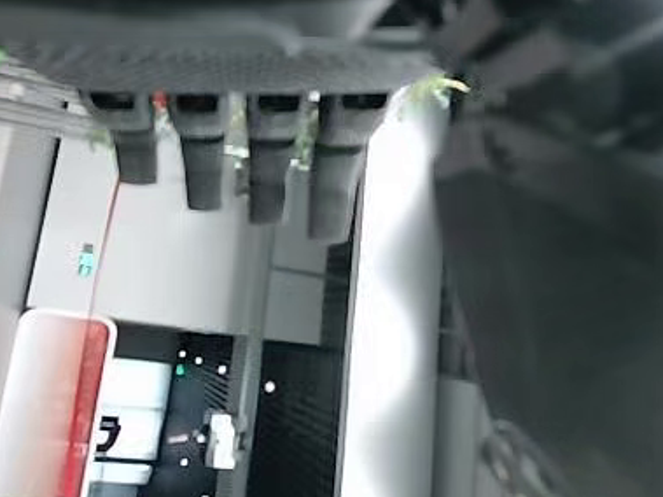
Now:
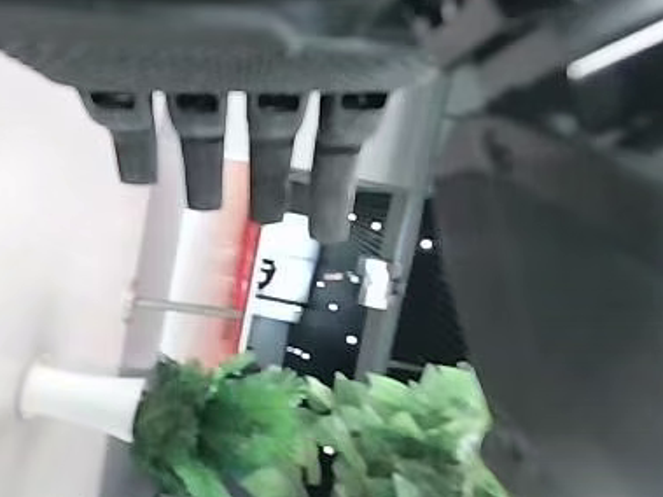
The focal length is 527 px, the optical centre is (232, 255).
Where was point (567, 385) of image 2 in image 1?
on the gripper
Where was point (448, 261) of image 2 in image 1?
on the gripper
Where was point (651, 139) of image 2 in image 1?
on the gripper
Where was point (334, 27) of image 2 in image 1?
on the gripper
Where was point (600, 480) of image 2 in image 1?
on the gripper
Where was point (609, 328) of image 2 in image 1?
on the gripper
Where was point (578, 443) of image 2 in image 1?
on the gripper
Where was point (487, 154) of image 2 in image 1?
on the gripper
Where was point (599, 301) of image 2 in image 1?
on the gripper
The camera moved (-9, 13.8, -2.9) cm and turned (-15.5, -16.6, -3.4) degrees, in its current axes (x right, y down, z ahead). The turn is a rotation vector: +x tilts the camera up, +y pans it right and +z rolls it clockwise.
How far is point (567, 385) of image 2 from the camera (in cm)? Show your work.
In image 1: it moves with the camera, so can't triangulate
Depth by eye ≈ 7.7 cm
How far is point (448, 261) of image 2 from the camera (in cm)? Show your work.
In image 1: it moves with the camera, so can't triangulate
Depth by eye ≈ 8.6 cm
